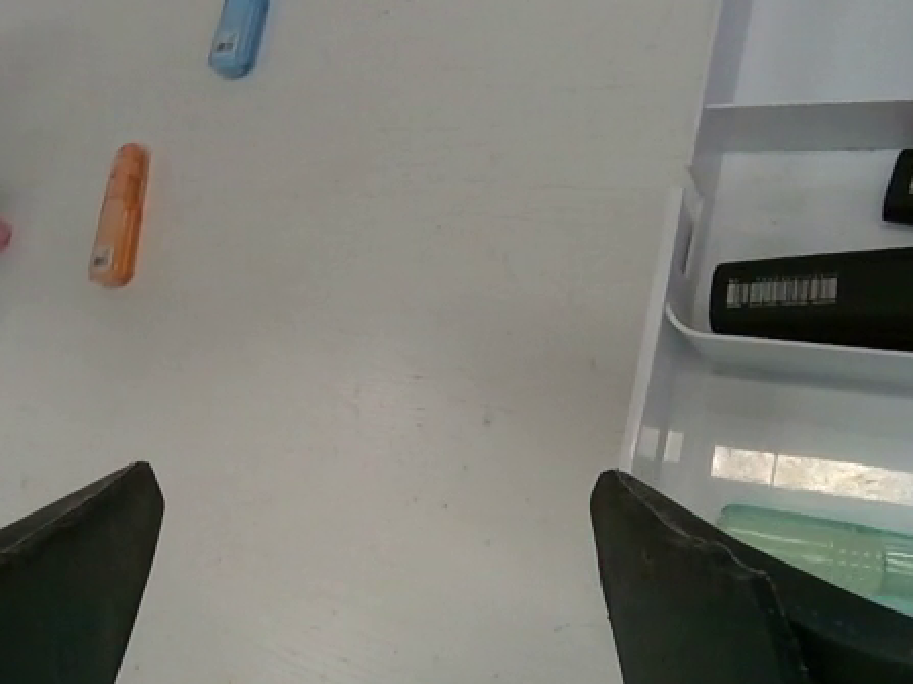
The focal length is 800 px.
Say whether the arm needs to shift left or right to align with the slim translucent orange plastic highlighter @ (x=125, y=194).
To reach the slim translucent orange plastic highlighter @ (x=125, y=194), the hand has to go left.

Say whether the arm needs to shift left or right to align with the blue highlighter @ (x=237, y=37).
To reach the blue highlighter @ (x=237, y=37), the hand has to go left.

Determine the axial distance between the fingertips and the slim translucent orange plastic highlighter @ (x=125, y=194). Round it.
Ignoring sideways offset, the slim translucent orange plastic highlighter @ (x=125, y=194) is ahead of the fingertips along the approach axis by 29 cm.

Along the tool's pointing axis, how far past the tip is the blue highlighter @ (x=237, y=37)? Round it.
The remaining forward travel before the fingers are even with the blue highlighter @ (x=237, y=37) is 34 cm.

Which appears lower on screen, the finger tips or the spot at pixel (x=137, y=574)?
In the image, the spot at pixel (x=137, y=574) appears lower than the finger tips.

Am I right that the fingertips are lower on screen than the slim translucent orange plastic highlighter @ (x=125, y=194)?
Yes.

